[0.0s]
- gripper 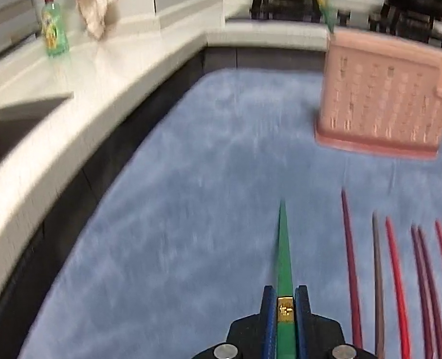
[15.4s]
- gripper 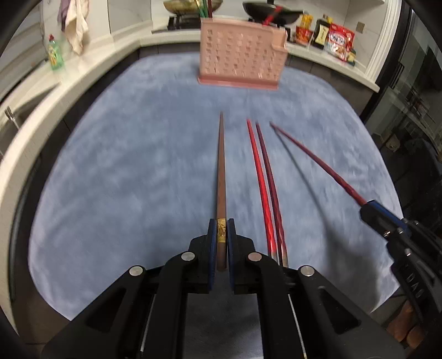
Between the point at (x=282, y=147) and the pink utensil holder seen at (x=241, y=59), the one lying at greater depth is the pink utensil holder seen at (x=241, y=59).
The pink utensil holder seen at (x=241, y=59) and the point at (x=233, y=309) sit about 393 mm from each other.
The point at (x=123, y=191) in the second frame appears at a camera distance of 176 mm.
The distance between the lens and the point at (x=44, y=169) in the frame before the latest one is 310 mm.
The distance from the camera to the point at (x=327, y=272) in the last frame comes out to 147 mm.
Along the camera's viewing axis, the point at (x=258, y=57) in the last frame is 273 mm out.
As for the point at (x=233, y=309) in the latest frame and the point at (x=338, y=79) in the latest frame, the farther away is the point at (x=338, y=79) in the latest frame.
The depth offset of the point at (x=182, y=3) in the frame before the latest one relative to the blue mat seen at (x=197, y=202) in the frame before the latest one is 529 mm.
